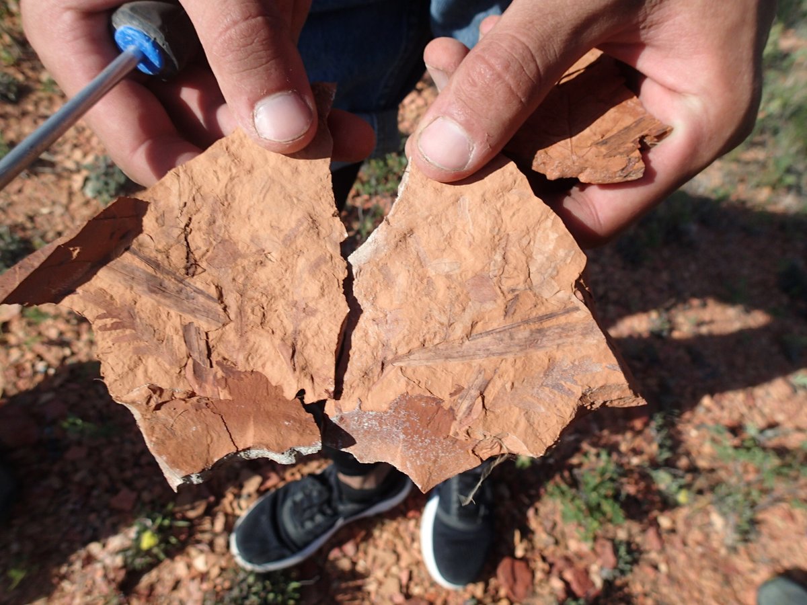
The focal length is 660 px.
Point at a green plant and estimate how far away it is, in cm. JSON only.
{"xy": [592, 495], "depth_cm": 78.0}
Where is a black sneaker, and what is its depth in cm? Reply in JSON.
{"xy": [306, 517], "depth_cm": 74.5}
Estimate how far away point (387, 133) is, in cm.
70.8
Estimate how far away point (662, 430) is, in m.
0.850
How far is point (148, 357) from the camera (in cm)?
42.8
